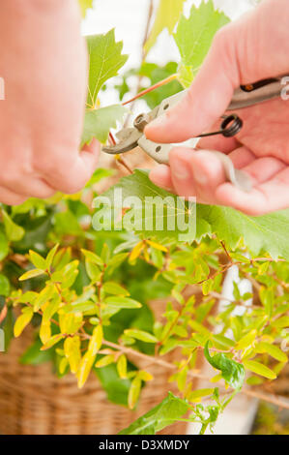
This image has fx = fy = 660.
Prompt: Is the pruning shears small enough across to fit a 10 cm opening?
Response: yes

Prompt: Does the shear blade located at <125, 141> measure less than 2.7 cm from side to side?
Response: yes

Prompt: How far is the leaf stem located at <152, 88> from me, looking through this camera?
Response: ~42.9 cm

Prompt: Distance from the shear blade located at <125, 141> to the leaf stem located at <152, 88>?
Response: ~4.0 cm

